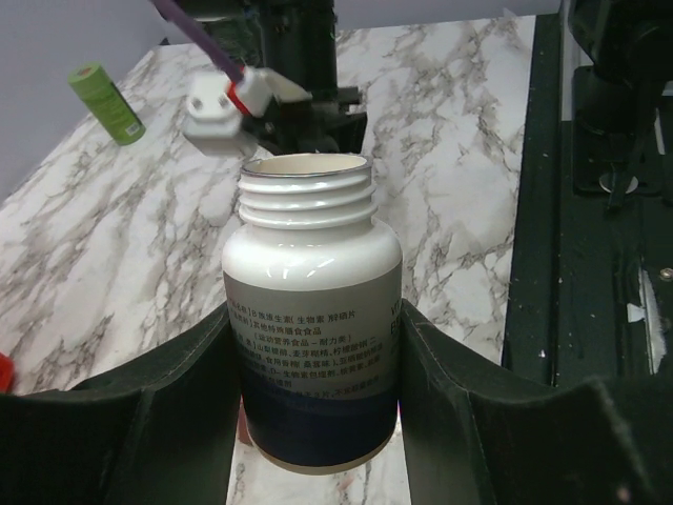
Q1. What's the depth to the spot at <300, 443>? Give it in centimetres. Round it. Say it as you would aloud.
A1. eleven centimetres

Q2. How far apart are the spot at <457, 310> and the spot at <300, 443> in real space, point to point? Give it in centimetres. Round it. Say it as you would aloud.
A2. twenty-five centimetres

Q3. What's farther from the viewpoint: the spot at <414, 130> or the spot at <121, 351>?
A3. the spot at <414, 130>

